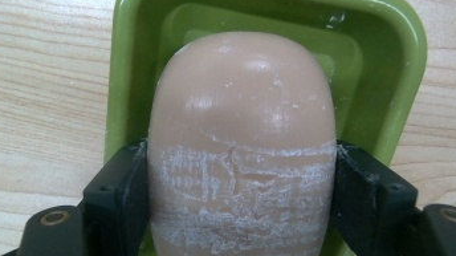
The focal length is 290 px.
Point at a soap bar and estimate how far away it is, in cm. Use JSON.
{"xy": [241, 154], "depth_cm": 7.2}
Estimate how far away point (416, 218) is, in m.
0.068
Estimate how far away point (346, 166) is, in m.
0.080
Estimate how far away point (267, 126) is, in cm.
7.0
